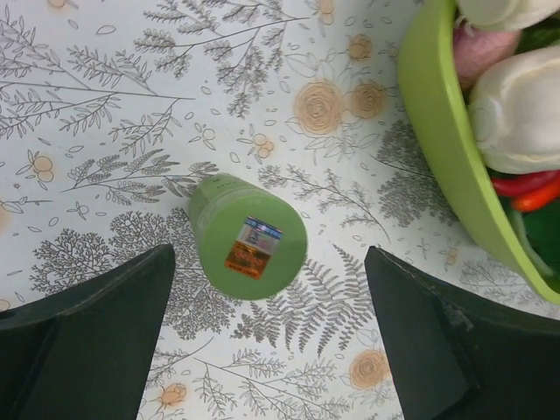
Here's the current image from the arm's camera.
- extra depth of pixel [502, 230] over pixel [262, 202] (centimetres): 8
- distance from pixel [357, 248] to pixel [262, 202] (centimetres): 17
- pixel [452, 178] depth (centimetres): 25
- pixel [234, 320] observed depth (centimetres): 27
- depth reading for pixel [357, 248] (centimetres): 29
